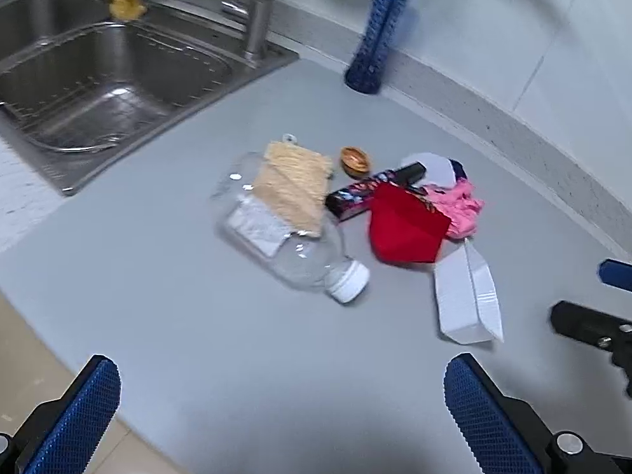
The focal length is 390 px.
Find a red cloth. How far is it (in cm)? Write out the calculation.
Location: (407, 230)
Opposite edges: (391, 262), (416, 195)
Size in pixels = sqrt((416 - 391)^2 + (262 - 195)^2) = 72 px
Physical size ≈ 5.9 cm
Distance from the camera = focal length * physical size / size in pixels = 390 * 5.9 / 72 = 32.0 cm
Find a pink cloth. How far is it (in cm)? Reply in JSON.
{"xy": [457, 201], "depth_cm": 36.6}
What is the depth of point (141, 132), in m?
0.37
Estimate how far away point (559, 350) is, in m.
0.31
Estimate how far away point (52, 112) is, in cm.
54.7
